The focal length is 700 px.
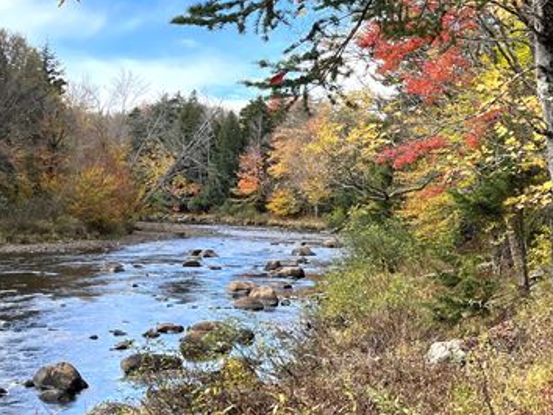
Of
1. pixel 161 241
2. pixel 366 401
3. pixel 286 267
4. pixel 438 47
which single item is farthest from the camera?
pixel 161 241

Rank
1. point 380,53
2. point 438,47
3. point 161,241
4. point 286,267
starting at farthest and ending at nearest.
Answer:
point 161,241 → point 286,267 → point 438,47 → point 380,53

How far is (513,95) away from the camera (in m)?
10.3

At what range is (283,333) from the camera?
36.4ft

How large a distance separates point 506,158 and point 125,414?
6460mm

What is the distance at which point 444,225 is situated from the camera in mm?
14419

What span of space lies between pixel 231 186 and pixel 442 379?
153 ft

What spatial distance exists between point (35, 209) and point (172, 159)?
1703 centimetres

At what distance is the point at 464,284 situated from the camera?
415 inches

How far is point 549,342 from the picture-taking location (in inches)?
312

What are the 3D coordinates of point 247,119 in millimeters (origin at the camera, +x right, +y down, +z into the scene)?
(-135, -430, 3357)

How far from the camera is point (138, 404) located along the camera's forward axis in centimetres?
934

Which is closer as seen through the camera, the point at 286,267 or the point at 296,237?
the point at 286,267

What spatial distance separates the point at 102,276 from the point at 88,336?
8.86 m

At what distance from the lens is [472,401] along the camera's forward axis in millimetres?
6114

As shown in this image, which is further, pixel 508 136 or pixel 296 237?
pixel 296 237

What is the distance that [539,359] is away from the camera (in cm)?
726

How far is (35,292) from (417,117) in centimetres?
1269

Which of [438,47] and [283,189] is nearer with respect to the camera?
[438,47]

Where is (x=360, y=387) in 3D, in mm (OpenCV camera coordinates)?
(852, 1788, 7224)

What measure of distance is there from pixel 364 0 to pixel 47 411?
8.59m

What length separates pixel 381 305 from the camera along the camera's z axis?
42.6 feet

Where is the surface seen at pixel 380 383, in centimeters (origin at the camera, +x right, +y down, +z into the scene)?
(108, 178, 738)
